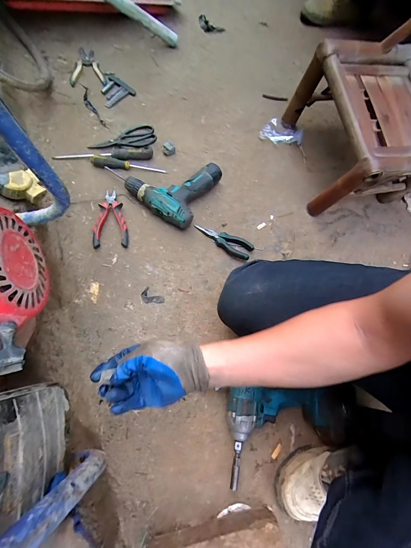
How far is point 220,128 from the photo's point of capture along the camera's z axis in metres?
0.684

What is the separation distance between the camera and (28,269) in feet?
1.112

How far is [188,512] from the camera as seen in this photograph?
1.584ft

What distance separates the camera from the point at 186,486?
49.6 centimetres

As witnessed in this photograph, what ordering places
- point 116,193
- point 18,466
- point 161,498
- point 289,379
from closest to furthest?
point 18,466
point 289,379
point 161,498
point 116,193

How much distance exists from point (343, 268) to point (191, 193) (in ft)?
1.223

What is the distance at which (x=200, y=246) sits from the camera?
2.118ft

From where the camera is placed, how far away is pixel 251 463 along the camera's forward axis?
1.681 feet

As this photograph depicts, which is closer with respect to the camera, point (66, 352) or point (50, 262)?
point (66, 352)

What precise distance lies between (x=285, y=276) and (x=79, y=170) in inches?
20.71

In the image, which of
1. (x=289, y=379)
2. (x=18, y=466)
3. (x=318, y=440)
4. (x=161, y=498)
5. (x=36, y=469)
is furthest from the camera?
(x=318, y=440)

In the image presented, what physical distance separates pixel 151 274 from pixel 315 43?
596 millimetres

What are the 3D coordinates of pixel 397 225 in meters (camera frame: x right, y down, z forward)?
(0.492, -0.124, 0.676)

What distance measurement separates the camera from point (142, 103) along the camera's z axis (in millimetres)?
661

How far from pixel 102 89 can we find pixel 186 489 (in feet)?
2.863

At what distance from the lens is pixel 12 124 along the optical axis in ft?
0.987

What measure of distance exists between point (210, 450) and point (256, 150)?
68.0cm

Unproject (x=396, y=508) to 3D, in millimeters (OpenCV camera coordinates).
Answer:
(184, 225, 258)

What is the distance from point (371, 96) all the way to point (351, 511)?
66.2 cm

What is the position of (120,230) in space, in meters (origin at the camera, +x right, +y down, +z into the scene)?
(-0.191, -0.099, 0.612)

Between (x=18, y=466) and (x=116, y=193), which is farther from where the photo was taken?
(x=116, y=193)

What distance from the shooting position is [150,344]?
0.363 m

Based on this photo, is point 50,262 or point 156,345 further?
point 50,262
